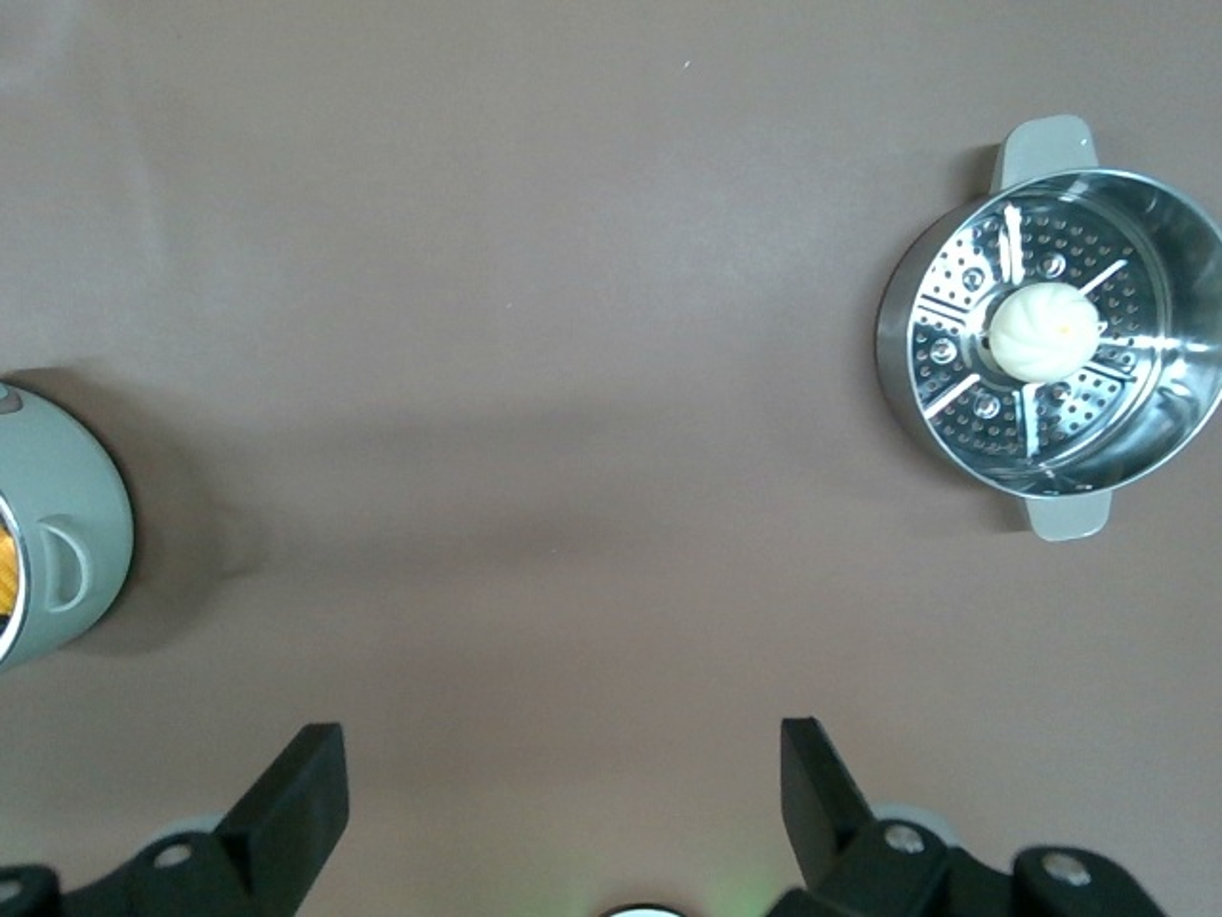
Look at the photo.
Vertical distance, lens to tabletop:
62.5 cm.
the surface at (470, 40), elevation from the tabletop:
0.0 cm.
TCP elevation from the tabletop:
47.6 cm.
